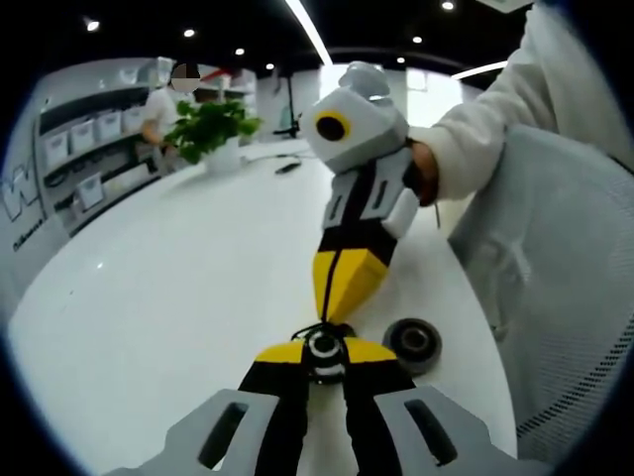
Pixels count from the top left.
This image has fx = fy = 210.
farther from viewpoint the plant near (210, 127) vs pixel (266, 206) - the plant near (210, 127)
the small metal wheel near (324, 344) depth from viewpoint - 12.0 cm
pixel (481, 131) z-depth - 16.8 cm
camera range to pixel (484, 233) - 20.8 cm
lens-to-pixel (253, 328) distance - 15.3 cm
point-to-point distance pixel (344, 354)–pixel (460, 186) - 20.9 cm
z offset pixel (460, 186) from pixel (412, 397) - 14.0 cm
pixel (344, 354) camera depth - 9.7 cm
